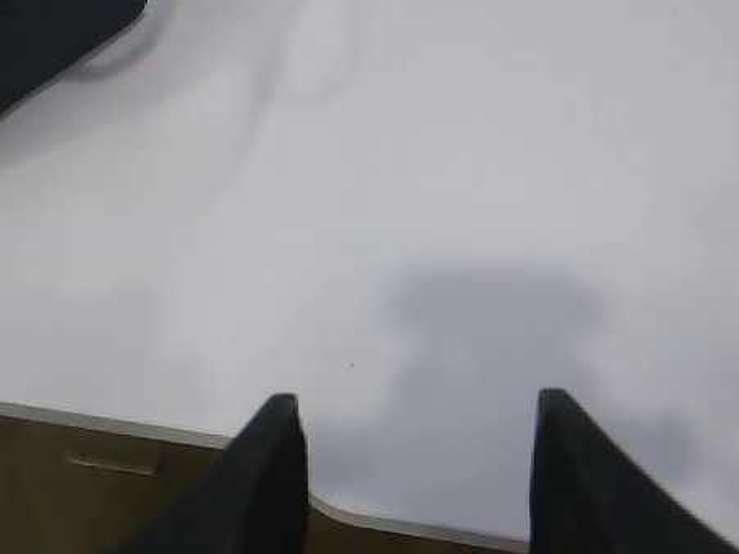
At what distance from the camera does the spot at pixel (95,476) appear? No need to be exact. ~109 centimeters
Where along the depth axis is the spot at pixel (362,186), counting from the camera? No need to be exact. ~43 centimeters
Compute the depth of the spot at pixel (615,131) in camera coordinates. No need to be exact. ~45 centimeters
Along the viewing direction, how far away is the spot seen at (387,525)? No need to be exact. ~34 centimeters
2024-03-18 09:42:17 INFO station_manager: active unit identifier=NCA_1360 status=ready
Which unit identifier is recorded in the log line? The recorded unit identifier is NCA_1360.
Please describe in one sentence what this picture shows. The picture shows two dark gripper fingers above a mostly empty, glossy white surface, with a brown area below its edge and part of a black object at the upper left.
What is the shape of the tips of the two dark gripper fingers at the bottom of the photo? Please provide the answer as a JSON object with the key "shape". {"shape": "tapered"}
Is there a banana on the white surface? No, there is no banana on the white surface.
